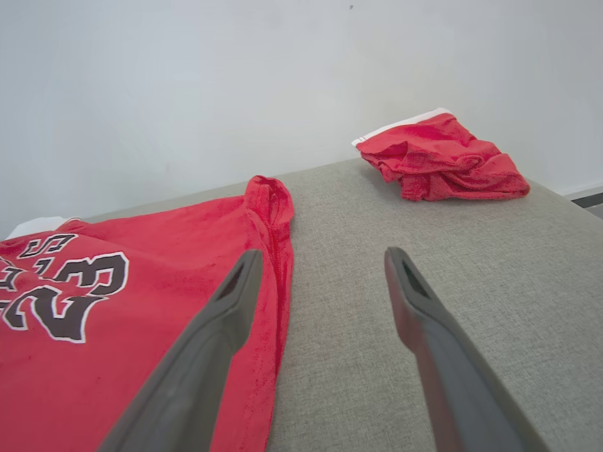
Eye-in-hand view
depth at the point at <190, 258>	11 in.
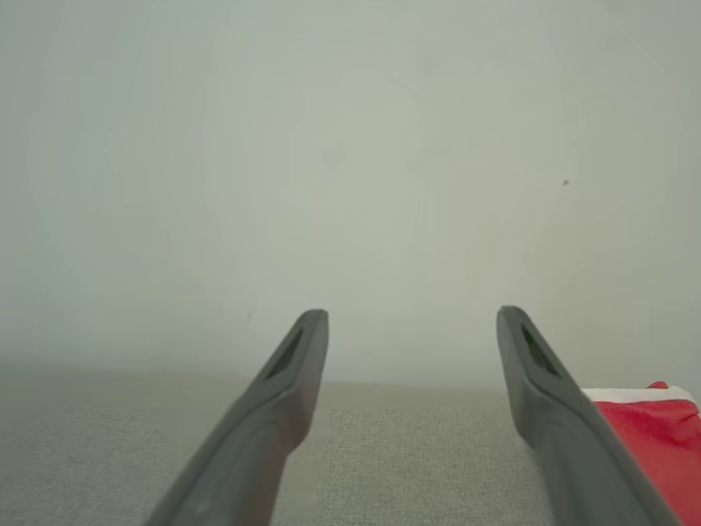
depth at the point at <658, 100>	18 in.
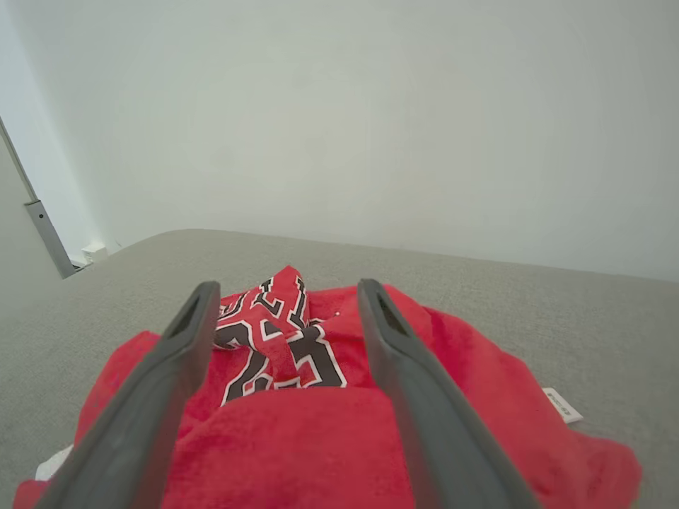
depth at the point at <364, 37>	21 in.
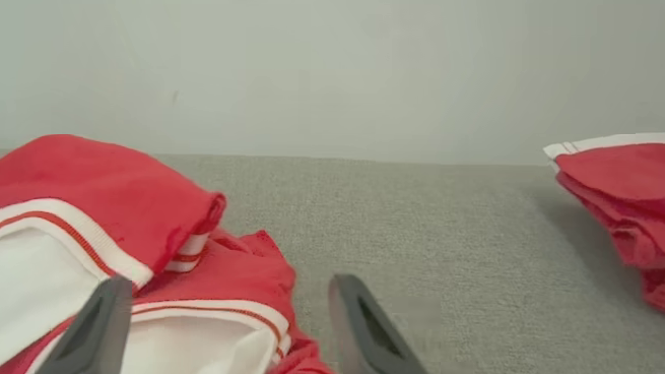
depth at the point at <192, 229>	8 in.
